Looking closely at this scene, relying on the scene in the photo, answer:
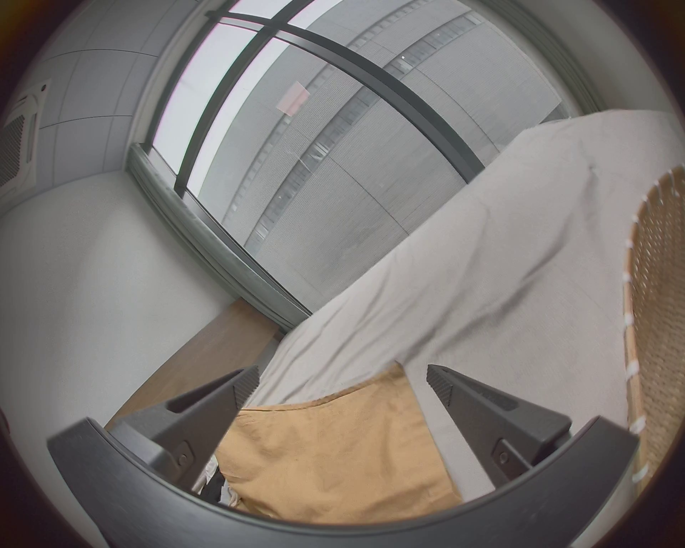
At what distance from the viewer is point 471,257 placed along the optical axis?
0.348 meters

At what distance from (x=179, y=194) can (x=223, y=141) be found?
60.8 centimetres

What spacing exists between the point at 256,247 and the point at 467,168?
1.459 meters

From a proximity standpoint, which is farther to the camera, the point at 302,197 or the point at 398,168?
the point at 302,197

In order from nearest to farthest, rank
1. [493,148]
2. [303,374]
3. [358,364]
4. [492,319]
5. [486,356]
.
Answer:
[486,356], [492,319], [358,364], [303,374], [493,148]

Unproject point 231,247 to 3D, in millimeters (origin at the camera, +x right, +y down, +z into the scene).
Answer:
(-856, -210, 1294)

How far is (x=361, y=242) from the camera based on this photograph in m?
1.133

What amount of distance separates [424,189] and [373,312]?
0.789 m

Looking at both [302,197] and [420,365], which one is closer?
[420,365]

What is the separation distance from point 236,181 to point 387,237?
1153 mm

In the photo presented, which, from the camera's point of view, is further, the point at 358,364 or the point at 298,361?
the point at 298,361

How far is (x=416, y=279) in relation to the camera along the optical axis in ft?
1.624

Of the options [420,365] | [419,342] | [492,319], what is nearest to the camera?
[492,319]

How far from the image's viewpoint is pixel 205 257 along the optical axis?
1210mm

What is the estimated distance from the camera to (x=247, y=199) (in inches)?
47.11

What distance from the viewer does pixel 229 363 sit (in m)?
0.960

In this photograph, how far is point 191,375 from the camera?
29.85 inches

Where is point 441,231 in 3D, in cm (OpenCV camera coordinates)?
(35.2, -15.3, 59.2)

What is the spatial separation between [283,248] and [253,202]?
1.309ft

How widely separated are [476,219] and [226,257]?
141.6 cm

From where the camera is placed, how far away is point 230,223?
1.310 m

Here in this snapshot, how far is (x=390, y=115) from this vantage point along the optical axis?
2.636ft

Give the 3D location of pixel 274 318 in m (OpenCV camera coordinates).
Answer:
(-0.511, 0.338, 1.344)
